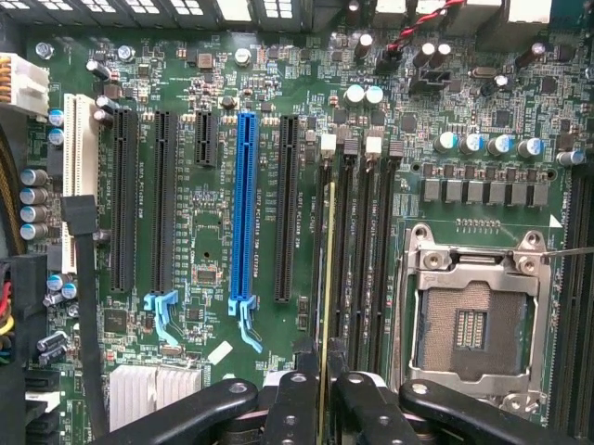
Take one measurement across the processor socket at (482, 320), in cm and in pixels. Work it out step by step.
Actual span: about 7.5 cm
Endpoints: (399, 315), (547, 325)
Apparent span = sqrt((547 - 399)^2 + (325 - 315)^2) = 148 px
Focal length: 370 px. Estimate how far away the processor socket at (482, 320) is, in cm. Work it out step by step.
Distance from the camera = focal length * actual span / apparent span = 370 * 7.5 / 148 = 18.8 cm
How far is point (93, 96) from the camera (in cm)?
18.3
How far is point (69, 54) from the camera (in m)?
0.183
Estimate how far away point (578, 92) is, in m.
0.177
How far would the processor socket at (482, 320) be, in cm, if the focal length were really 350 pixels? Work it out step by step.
Distance from the camera = focal length * actual span / apparent span = 350 * 7.5 / 148 = 17.7 cm
